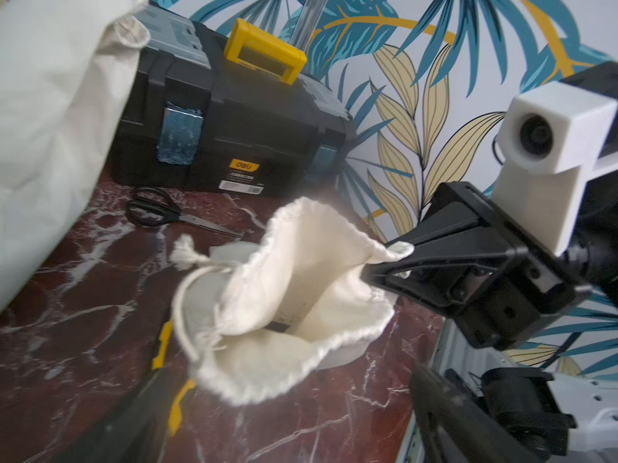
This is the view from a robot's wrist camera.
The spot at (101, 294) sits 0.273 metres from the camera.
Looking at the spot at (60, 220) and the spot at (428, 272), the camera sits closer to the spot at (428, 272).
Of the spot at (497, 254) and the spot at (291, 116), nearest the camera position is the spot at (497, 254).
